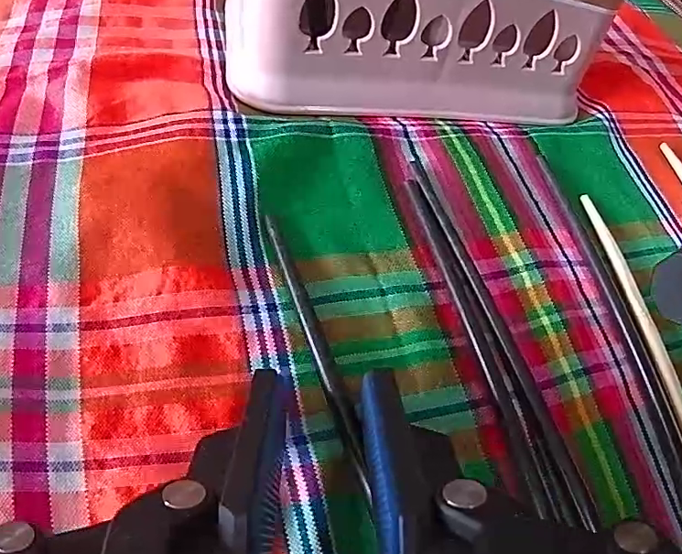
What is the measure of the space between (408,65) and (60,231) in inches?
5.00

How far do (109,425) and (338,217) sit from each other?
0.086 metres

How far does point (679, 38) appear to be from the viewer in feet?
1.015

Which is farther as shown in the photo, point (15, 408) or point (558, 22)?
point (558, 22)

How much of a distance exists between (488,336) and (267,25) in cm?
11.8

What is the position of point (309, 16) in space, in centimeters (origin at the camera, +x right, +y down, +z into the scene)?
(-1.0, -8.3, 16.7)

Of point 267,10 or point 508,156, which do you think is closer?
point 267,10

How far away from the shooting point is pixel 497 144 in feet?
0.640

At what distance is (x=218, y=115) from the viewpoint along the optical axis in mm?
175

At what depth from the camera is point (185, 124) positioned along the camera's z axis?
0.171 meters

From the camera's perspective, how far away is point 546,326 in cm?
15.4

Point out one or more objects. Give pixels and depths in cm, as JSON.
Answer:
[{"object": "thin dark chopstick", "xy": [317, 339], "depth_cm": 14.0}]

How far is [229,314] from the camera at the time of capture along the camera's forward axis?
0.139 meters

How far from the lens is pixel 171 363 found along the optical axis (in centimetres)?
12.8

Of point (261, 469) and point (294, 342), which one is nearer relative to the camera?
point (261, 469)

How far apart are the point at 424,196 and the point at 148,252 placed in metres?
0.084

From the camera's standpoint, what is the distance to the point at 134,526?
7.0 centimetres

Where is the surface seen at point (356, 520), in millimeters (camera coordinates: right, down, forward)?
(4, 54, 117)
